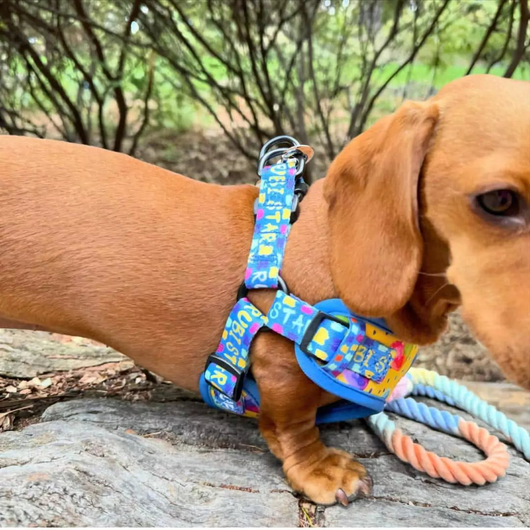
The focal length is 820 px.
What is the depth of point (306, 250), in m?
0.576
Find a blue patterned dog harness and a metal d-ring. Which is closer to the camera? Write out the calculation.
Blue patterned dog harness: pixel (309, 327), depth ≈ 55.6 cm
Metal d-ring: pixel (278, 143), depth ≈ 68.2 cm
Comparison: 55.6 < 68.2
Closer to the camera: blue patterned dog harness
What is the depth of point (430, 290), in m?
0.555
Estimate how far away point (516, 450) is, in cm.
67.7
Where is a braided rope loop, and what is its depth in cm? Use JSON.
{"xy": [444, 463], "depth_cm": 61.3}
